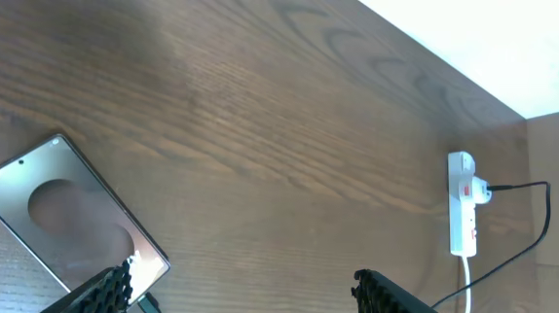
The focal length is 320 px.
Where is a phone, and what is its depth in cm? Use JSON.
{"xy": [56, 205], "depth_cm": 27.2}
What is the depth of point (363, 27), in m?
0.549
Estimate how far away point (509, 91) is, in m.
0.793
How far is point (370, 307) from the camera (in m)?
0.088
